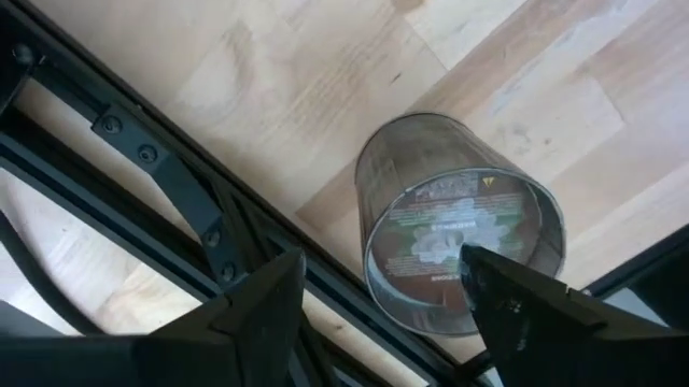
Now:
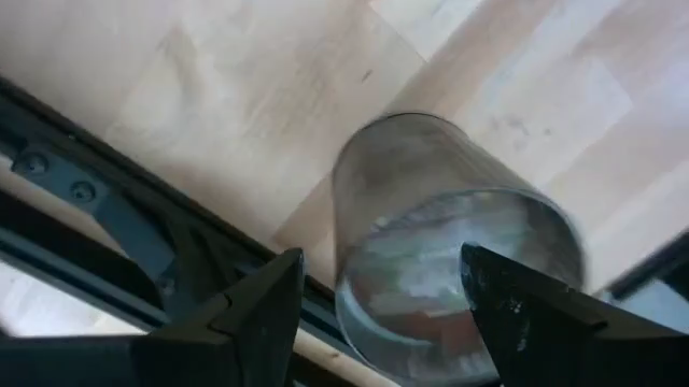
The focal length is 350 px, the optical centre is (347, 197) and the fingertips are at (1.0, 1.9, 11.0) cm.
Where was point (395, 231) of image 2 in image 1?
[413, 205]
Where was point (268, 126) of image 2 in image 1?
[306, 113]
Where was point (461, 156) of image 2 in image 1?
[473, 147]
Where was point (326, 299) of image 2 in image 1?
[339, 272]
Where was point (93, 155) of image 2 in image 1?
[156, 124]
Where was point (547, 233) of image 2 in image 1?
[538, 218]
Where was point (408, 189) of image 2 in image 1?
[426, 170]
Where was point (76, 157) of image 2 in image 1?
[145, 124]
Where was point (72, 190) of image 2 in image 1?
[139, 151]
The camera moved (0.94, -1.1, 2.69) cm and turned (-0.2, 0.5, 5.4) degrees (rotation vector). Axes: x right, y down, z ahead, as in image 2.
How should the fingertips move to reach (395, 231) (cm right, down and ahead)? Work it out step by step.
Same point in image 1: (413, 205)
Lens distortion: small
Corrected for the turn = (413, 205) rotated by (0.2, -0.5, -5.4) degrees = (410, 198)
Shift in y = 198 − 231 = -33 px
Pixels from centre = 198 − 197 = 1 px
Depth = (focal length × move down − pixels from centre × move ahead) / shift = (350 × (-1.1) − 1 × 2.69) / (-33) = (-385 − 2.69) / (-33) = -387.69 / (-33) = 11.7 cm
Right of the camera = (x − centre x) × depth / focal length = (395 − 347) × 11.7 / 350 = 1.6 cm
Down from the camera = (y − centre y) × depth / focal length = (231 − 197) × 11.7 / 350 = 1.1 cm
Offset = (right, down, depth) − fingertips = (1.6, 1.1, 11.7) − (1.0, 1.9, 11.0) = (0.6, -0.8, 0.7) cm
Would closing now pinch that exact spot? maybe
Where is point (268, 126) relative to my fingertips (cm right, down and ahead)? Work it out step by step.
Same point in image 1: (306, 113)
Lens distortion: small
Corrected for the turn = (306, 113) rotated by (0.2, -0.5, -5.4) degrees = (295, 116)
Shift in x = 295 − 268 = 27 px
Pixels from centre = 295 − 347 = -52 px
Depth = (focal length × move right − pixels from centre × move ahead) / shift = (350 × 0.94 − (-52) × 2.69) / 27 = (329 − (-139.88)) / 27 = 468.88 / 27 = 17.4 cm
Right of the camera = (x − centre x) × depth / focal length = (268 − 347) × 17.4 / 350 = -3.9 cm
Down from the camera = (y − centre y) × depth / focal length = (126 − 197) × 17.4 / 350 = -3.5 cm
Offset = (right, down, depth) − fingertips = (-3.9, -3.5, 17.4) − (1.0, 1.9, 11.0) = (-4.9, -5.4, 6.4) cm
Would closing now pinch that exact spot? no
